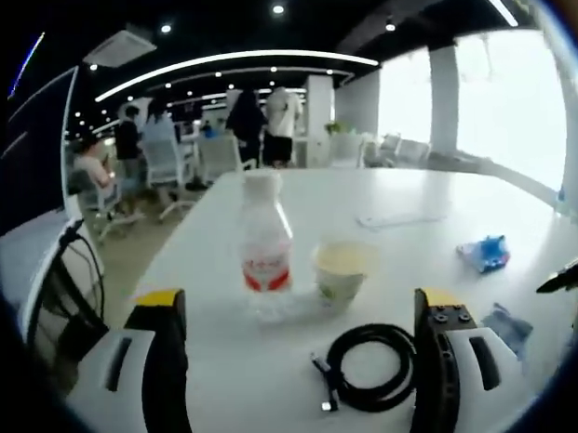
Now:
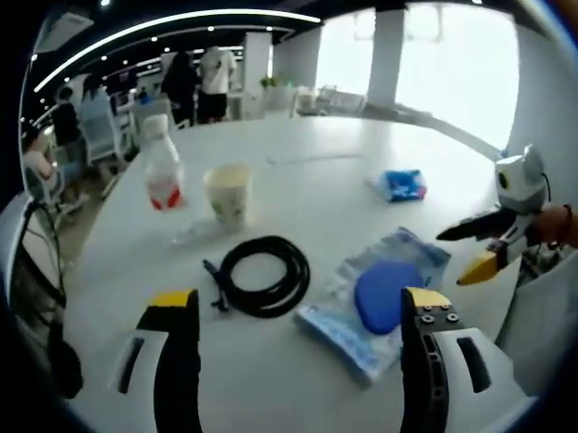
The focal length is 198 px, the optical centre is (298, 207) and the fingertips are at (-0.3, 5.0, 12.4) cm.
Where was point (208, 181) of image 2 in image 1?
[318, 260]
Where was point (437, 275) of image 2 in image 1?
[522, 349]
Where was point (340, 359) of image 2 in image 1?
out of view
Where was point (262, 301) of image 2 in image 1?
[374, 397]
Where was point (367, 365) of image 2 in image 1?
out of view
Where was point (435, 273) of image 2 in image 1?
[520, 348]
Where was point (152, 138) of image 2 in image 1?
[254, 200]
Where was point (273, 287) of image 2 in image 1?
[386, 383]
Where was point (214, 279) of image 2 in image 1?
[323, 376]
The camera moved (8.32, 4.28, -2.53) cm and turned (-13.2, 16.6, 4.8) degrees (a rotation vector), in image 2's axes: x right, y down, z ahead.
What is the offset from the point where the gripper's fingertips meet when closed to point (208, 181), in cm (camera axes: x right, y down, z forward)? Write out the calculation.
In image 1: (318, 260)
Lens distortion: too large to triangulate
Depth by eye ~ 24.6 cm
Right of the camera ~ -12.2 cm
Down from the camera ~ -3.6 cm
Offset = (right, down, depth) - fingertips = (-12.2, -3.6, 24.6) - (-0.3, 5.0, 12.4) = (-11.9, -8.6, 12.2) cm
If I closed now, would that point be between the fingertips? no
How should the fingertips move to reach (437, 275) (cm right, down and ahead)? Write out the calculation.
In image 1: (522, 349)
Lens distortion: too large to triangulate
Depth by eye ~ 21.1 cm
Right of the camera ~ 19.2 cm
Down from the camera ~ 9.3 cm
Offset = (right, down, depth) - fingertips = (19.2, 9.3, 21.1) - (-0.3, 5.0, 12.4) = (19.5, 4.3, 8.7) cm
If I closed now, would that point be between the fingertips? no
